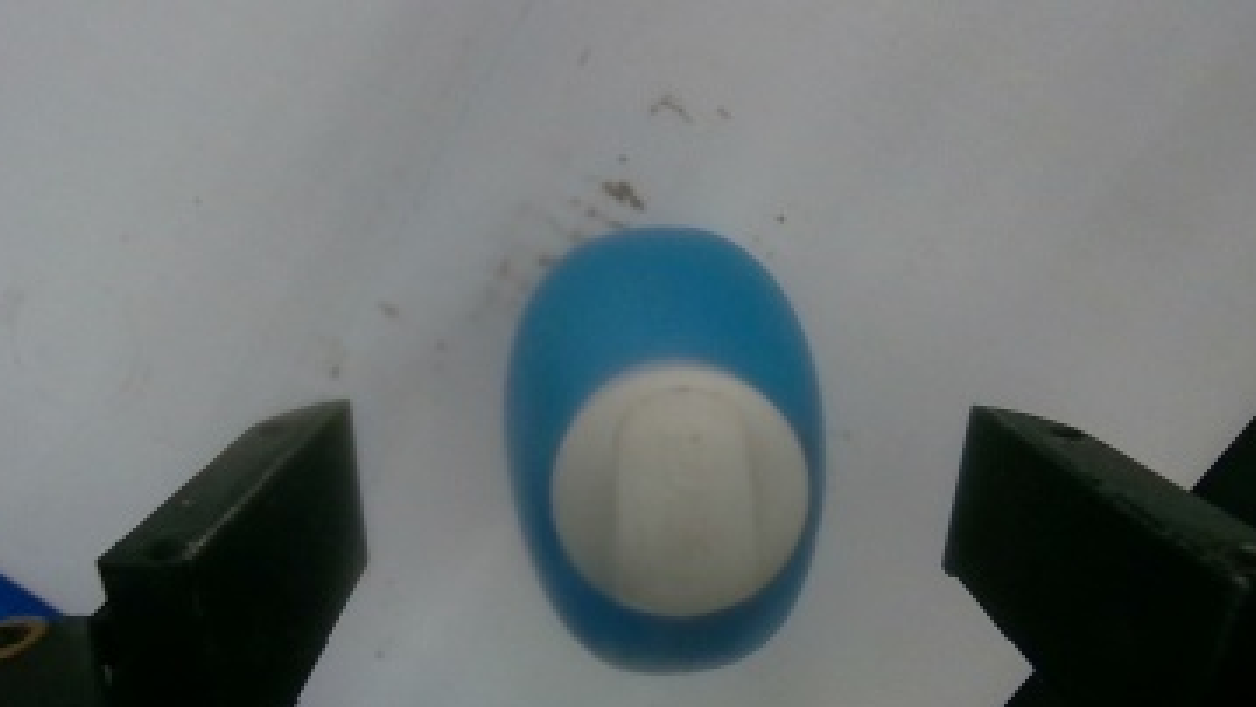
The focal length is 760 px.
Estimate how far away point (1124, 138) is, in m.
0.259
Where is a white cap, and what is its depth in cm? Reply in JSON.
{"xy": [680, 463], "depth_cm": 8.8}
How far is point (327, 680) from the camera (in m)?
0.310
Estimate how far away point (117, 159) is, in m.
0.273
